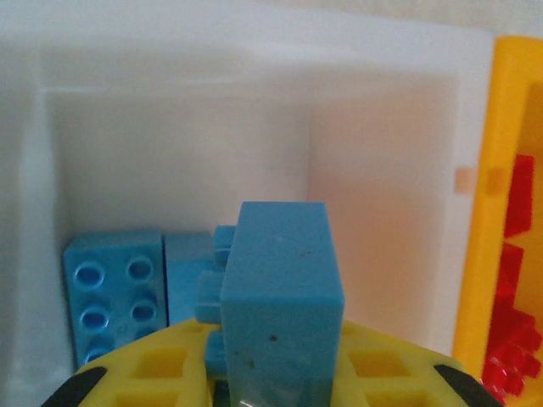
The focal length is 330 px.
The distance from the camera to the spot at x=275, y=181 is 14.9 cm.
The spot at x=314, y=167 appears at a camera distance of 14.6 cm.
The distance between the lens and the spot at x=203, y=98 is 13.3 cm.
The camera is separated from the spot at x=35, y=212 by 12.2 cm.
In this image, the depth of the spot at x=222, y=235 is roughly 7.9 cm.
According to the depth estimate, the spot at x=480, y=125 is 8.1 cm from the camera.
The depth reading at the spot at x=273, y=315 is 5.5 cm.
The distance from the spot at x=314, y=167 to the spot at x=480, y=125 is 7.2 cm.
